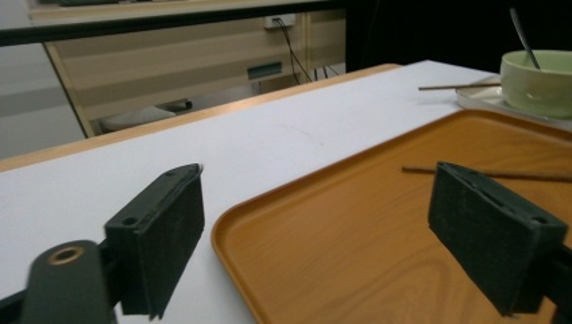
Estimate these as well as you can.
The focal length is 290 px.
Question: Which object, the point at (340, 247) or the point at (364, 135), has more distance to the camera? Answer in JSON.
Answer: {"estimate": "point at (364, 135)"}

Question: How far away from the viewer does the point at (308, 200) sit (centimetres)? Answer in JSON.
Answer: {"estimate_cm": 25.5}

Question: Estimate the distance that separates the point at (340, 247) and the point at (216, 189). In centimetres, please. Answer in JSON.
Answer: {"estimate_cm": 13.2}

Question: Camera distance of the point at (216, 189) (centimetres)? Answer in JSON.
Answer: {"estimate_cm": 28.0}

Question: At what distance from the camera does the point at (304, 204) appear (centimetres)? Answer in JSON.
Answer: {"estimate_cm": 25.1}

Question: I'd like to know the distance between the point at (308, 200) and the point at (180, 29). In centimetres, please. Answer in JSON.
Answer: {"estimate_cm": 124.7}

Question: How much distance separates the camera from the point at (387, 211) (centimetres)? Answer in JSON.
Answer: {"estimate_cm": 23.8}

